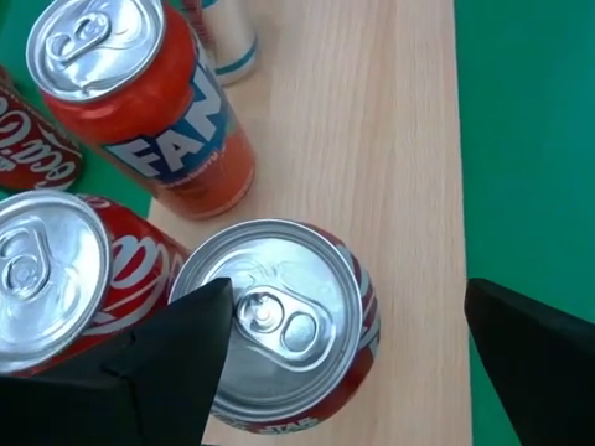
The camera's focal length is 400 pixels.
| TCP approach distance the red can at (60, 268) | 0.011 m. |
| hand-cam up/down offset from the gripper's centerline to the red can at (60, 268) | Up 0.003 m. |
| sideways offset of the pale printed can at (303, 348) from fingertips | Left 0.013 m. |
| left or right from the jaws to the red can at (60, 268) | Left. |
